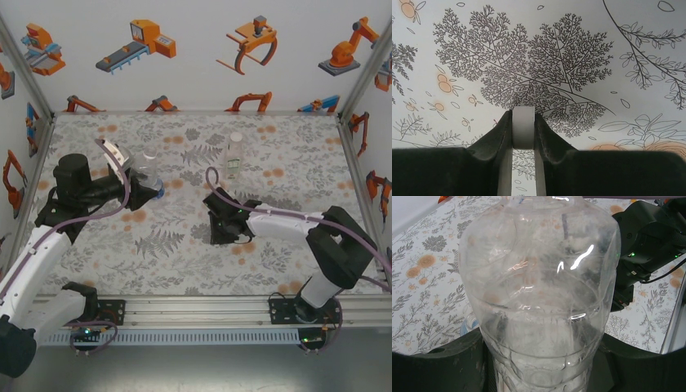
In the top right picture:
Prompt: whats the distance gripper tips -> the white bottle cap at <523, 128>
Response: 0.020m.

